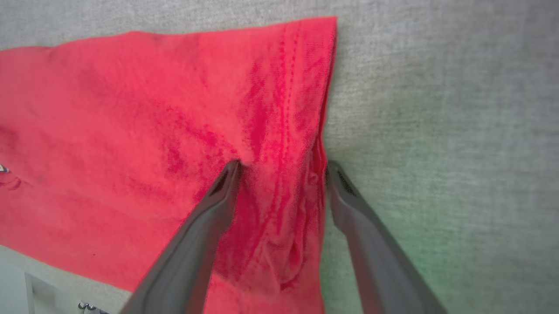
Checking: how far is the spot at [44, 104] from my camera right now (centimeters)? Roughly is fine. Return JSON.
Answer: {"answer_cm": 13}
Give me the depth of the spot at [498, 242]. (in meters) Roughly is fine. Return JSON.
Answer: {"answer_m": 0.08}
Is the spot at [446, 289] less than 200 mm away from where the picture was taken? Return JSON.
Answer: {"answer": true}
